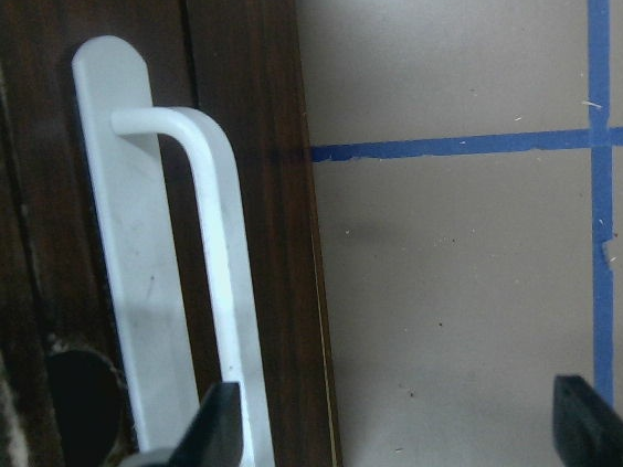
**Question:** Relative move from jaws to the drawer at pixel (247, 103)?
1) right: 6.1 cm / up: 9.5 cm / forward: 8.1 cm 2) right: 6.1 cm / down: 9.5 cm / forward: 8.1 cm 3) left: 6.1 cm / down: 9.5 cm / forward: 8.1 cm 4) left: 6.1 cm / up: 9.5 cm / forward: 8.1 cm
**Answer:** 4

